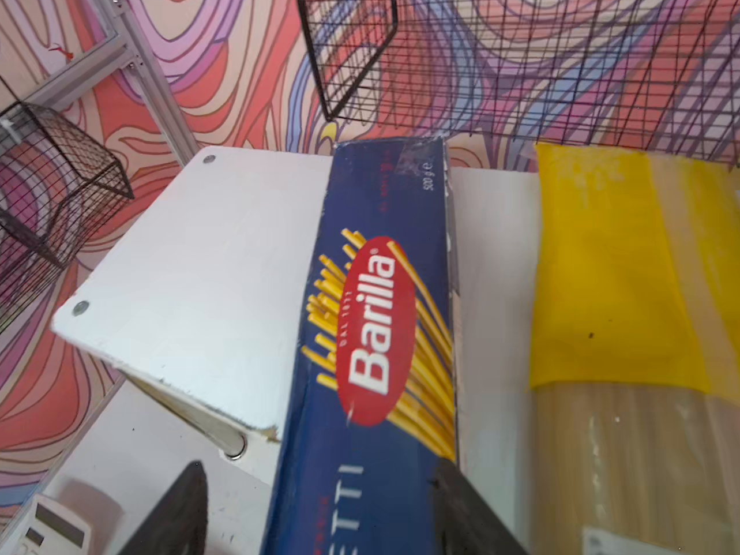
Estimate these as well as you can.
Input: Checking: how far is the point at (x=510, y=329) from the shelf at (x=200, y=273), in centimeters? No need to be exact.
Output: 19 cm
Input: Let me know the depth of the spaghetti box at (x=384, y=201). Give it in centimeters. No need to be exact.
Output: 21 cm
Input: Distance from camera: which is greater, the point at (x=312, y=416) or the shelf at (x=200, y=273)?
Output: The shelf at (x=200, y=273)
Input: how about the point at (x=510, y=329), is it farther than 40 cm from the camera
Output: No
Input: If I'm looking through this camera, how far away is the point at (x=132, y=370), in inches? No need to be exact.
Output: 9 in
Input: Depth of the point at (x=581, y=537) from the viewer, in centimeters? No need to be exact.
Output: 13 cm
